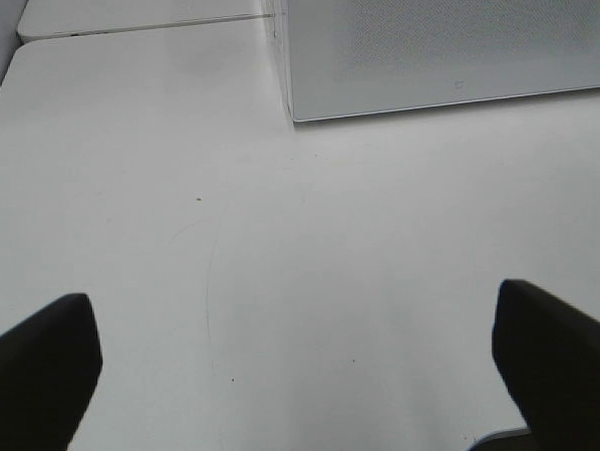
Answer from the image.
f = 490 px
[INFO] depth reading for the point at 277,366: 36.6 cm
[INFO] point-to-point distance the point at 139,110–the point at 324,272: 30.3 cm
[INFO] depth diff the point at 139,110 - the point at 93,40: -10.0 cm
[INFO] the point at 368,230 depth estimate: 43.8 cm
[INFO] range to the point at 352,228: 43.9 cm
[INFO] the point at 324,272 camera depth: 41.3 cm
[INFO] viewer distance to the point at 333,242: 43.1 cm
